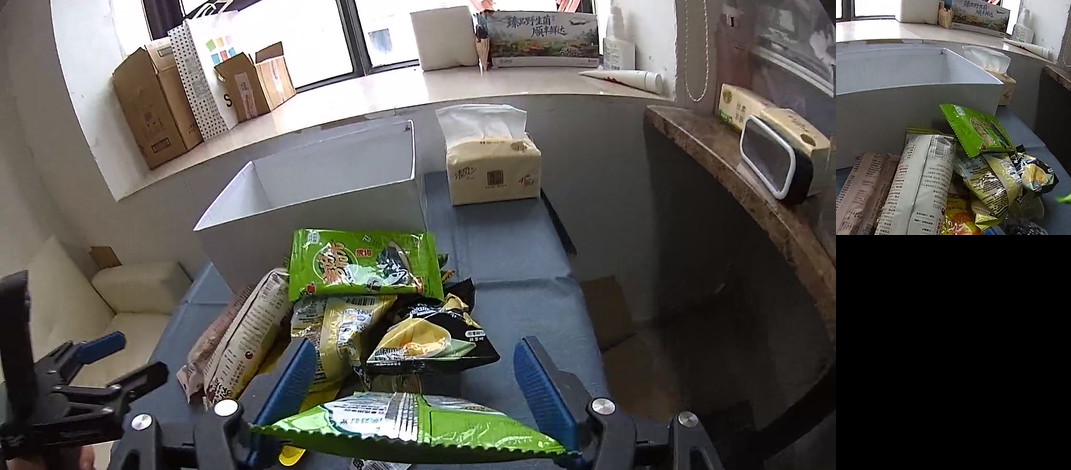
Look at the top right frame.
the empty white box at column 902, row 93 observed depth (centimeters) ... 25
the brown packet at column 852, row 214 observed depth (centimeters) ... 17
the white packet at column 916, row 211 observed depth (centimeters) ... 18
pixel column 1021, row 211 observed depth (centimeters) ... 24
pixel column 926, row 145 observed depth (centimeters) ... 23
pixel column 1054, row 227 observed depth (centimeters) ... 26
